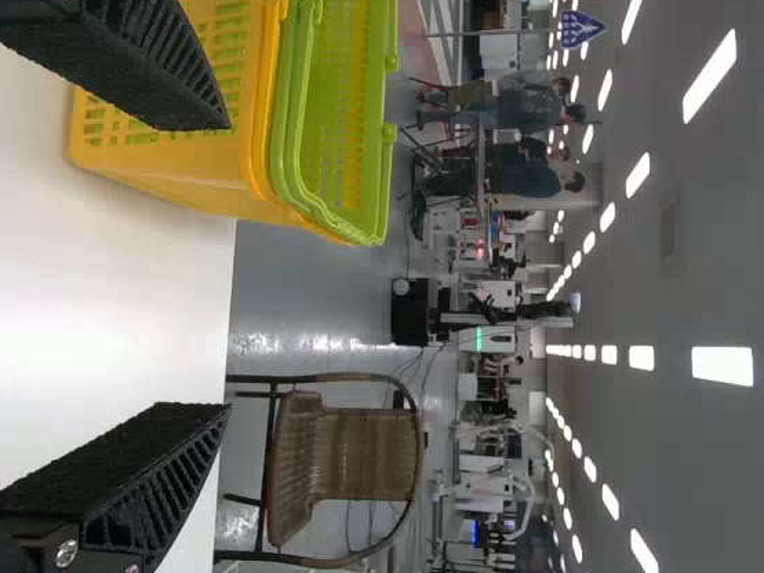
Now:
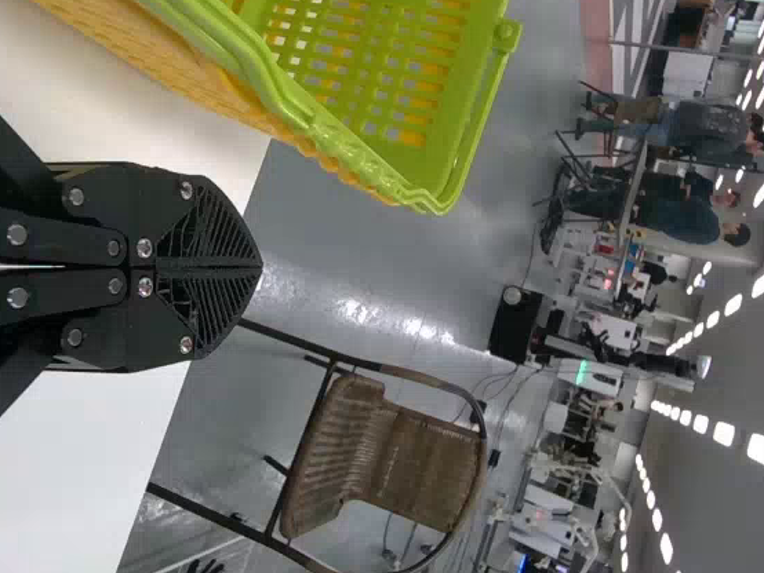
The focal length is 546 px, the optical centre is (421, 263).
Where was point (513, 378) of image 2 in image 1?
[421, 361]
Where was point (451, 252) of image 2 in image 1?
[338, 262]
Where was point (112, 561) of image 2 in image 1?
[207, 544]
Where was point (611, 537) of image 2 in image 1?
[543, 477]
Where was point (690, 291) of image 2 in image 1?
[552, 239]
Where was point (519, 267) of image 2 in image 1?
[400, 259]
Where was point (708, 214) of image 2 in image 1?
[547, 170]
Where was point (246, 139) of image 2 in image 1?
[221, 225]
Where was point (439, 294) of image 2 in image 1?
[337, 302]
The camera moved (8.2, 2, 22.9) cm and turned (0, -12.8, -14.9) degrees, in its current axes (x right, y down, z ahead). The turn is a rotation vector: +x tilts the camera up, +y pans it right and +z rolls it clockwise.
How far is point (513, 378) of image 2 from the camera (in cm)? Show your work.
In image 1: (421, 361)
Lens distortion: small
With the camera's turn undone = (421, 361) rotated by (0, 12.8, 14.9) degrees = (517, 376)
Disparity in x = 517 - 513 = 4 px, too small to triangulate
Depth ≈ 579.6 cm
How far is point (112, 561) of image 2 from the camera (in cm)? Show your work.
In image 1: (207, 544)
Lens distortion: small
With the camera's turn undone = (207, 544) rotated by (0, 12.8, 14.9) degrees = (278, 479)
Disparity in x = 278 - 112 = 166 px
Pixels from centre = 278 - 421 = -143 px
Depth = (focal length * move right - pixels from centre * move ahead) / disparity = (546 * 8.2 - (-143) * 22.9) / 166 = (4477.2 - (-3274.7)) / 166 = 7751.9 / 166 = 46.7 cm
